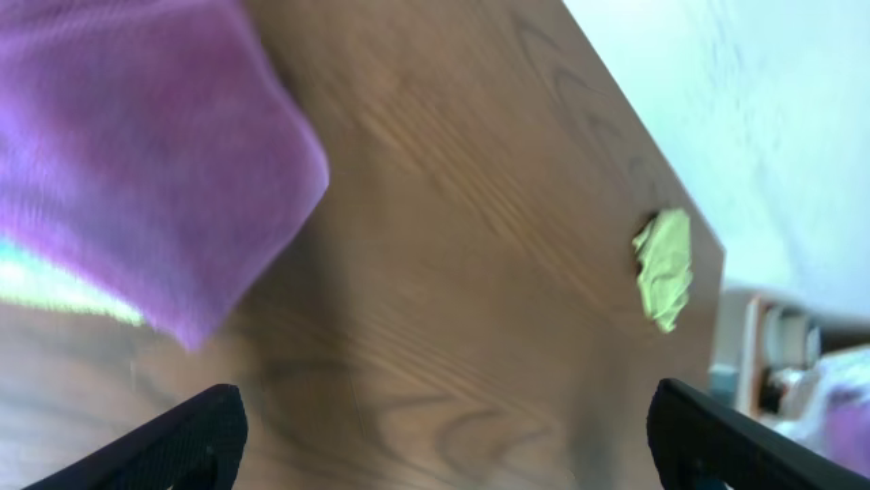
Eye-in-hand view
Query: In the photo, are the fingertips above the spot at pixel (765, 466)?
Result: yes
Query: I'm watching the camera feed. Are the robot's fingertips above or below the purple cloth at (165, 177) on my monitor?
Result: below
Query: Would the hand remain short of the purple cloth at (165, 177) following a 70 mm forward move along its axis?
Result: yes
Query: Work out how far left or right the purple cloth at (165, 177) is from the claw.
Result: left by 11.8 cm
